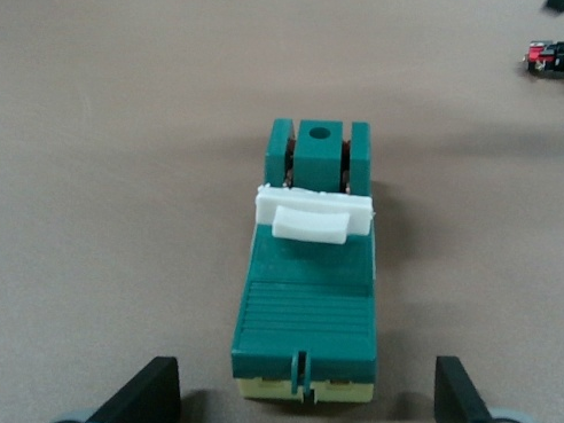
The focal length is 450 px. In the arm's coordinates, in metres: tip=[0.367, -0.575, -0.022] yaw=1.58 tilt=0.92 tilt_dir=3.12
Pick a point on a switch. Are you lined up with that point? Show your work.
Switch: at (306, 323)
Where the gripper would land if lowered vertically: (307, 382)
Offset right in the picture ≈ 0.001 m
Offset up in the picture ≈ -0.001 m
Picture right, in the arm's axes = (cos(yaw), sin(yaw)) = (cos(1.58), sin(1.58)) = (-0.009, 1.000)
Picture up, in the arm's axes = (-sin(yaw), cos(yaw)) = (-1.000, -0.009)
Move = offset right × picture right + offset up × picture up = 0.001 × (-0.009, 1.000) + (-0.001) × (-1.000, -0.009) = (0.001, 0.001) m
Target = tip + move = (0.367, -0.575) + (0.001, 0.001) = (0.368, -0.574) m
Distance to move = √(0.001² + 0.001²) = 0.001 m
Lined up (within 0.02 m)? 0.001 < 0.02, so yes
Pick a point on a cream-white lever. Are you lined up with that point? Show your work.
Cream-white lever: at (312, 214)
Where the gripper would land if lowered vertically: (307, 382)
Offset right in the picture ≈ 0.002 m
Offset up in the picture ≈ 0.024 m
Picture right, in the arm's axes = (cos(yaw), sin(yaw)) = (cos(1.58), sin(1.58)) = (-0.009, 1.000)
Picture up, in the arm's axes = (-sin(yaw), cos(yaw)) = (-1.000, -0.009)
Move = offset right × picture right + offset up × picture up = 0.002 × (-0.009, 1.000) + 0.024 × (-1.000, -0.009) = (-0.024, 0.002) m
Target = tip + move = (0.367, -0.575) + (-0.024, 0.002) = (0.343, -0.573) m
Distance to move = √((-0.024)² + 0.002²) = 0.024 m
Lined up (within 0.02 m)? 0.024 ≥ 0.02, so no
